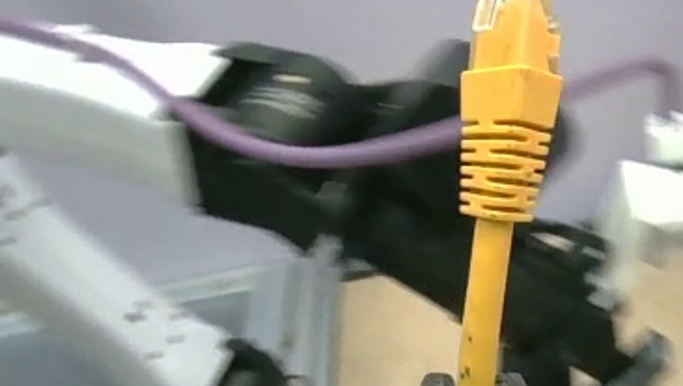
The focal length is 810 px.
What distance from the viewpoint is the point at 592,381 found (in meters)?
0.395

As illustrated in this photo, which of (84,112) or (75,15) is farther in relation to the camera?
(75,15)

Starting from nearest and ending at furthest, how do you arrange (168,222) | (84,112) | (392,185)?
(392,185) < (84,112) < (168,222)

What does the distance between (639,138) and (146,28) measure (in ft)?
1.494

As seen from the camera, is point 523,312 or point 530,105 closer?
point 530,105

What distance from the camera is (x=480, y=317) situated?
12.1 centimetres

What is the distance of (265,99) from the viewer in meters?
0.383

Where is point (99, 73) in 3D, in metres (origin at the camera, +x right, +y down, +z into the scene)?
(-0.107, -0.052, 0.402)

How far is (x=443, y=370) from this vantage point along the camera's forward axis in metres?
0.709

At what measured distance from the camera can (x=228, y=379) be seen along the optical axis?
562 millimetres

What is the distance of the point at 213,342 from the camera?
1.855 feet

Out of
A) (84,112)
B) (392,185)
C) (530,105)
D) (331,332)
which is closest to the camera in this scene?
(530,105)

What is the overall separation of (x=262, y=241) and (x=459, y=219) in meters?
0.546

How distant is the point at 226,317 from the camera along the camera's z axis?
33.66 inches

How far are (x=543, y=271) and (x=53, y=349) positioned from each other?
0.657 metres

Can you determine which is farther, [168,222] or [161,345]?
[168,222]

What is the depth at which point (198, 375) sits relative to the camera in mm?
548

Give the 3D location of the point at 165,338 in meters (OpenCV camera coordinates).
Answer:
(-0.112, 0.096, 0.544)

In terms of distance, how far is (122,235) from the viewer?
35.05 inches

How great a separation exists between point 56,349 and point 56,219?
1.334 feet

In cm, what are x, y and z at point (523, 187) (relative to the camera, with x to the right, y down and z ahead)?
(2.7, -0.1, 11.7)

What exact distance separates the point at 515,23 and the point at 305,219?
0.861 ft

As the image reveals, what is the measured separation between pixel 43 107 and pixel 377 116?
0.153 meters
